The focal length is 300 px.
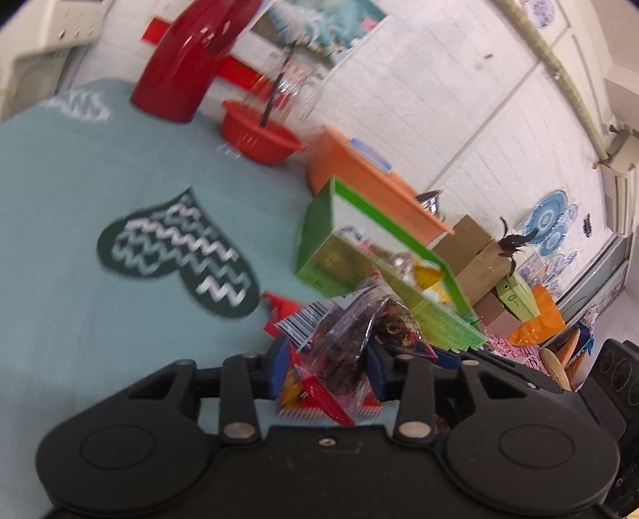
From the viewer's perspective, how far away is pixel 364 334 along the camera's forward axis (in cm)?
14.2

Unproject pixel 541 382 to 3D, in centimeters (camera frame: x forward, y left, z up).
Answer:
(17.5, -16.5, -8.4)

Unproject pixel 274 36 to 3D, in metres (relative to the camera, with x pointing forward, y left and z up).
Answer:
(0.437, 0.105, 0.464)

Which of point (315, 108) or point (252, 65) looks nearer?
point (252, 65)

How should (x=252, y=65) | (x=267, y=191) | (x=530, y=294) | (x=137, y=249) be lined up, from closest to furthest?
(x=137, y=249)
(x=267, y=191)
(x=252, y=65)
(x=530, y=294)

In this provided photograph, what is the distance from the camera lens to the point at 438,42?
518mm

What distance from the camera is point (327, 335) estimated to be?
0.149m

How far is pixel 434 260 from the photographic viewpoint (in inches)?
21.16

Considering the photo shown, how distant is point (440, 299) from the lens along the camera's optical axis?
409 millimetres

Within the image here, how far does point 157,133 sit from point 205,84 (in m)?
0.146

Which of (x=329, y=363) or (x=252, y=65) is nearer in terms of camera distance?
(x=329, y=363)

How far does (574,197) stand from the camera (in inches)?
40.55

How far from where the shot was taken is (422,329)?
0.354m

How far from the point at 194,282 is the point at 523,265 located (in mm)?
1514

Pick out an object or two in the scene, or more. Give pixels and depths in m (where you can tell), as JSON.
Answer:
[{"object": "teal tablecloth", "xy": [100, 319], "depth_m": 0.143}, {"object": "green box", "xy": [320, 224]}]

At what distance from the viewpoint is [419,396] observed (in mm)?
74

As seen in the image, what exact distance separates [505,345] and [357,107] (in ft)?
3.606

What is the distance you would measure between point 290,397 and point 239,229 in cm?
19.9
